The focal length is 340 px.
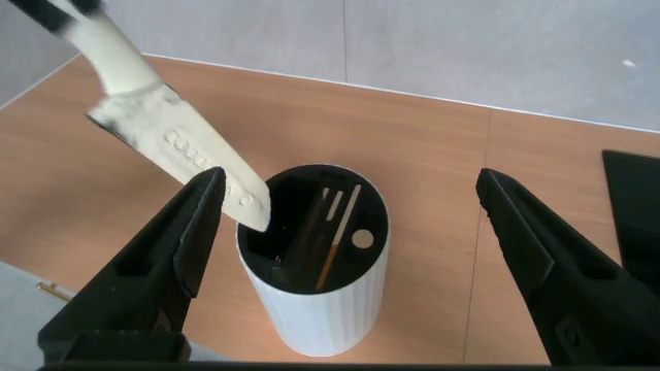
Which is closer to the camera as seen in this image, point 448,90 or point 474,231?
point 474,231

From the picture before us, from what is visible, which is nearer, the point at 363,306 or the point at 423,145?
the point at 363,306

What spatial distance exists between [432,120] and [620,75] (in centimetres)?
31.4

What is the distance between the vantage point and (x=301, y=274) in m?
0.306

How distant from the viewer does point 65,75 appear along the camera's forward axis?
2.972 feet

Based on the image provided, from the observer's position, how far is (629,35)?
0.517m

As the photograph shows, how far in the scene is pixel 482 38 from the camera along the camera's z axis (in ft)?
1.947

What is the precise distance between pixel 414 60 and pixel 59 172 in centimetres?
77.9

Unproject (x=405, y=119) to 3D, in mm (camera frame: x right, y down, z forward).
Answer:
(165, -137, 706)

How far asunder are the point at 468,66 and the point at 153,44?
79.9 cm

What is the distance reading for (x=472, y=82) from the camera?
2.176 feet

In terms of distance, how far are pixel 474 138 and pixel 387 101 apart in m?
0.201

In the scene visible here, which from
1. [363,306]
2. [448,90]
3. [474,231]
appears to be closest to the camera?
[363,306]

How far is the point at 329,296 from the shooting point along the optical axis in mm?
300

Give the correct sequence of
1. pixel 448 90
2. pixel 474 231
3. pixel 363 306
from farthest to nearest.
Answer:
pixel 448 90 → pixel 474 231 → pixel 363 306

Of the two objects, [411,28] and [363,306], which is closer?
[363,306]

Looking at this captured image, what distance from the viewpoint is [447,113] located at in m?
0.698

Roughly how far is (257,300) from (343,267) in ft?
0.743

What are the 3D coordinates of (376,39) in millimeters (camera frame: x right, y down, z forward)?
(98, -286, 664)

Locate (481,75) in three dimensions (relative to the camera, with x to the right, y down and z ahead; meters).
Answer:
(0.297, -0.210, 0.647)

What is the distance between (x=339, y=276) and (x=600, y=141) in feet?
2.031

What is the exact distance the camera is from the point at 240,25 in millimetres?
751

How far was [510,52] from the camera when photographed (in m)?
0.594
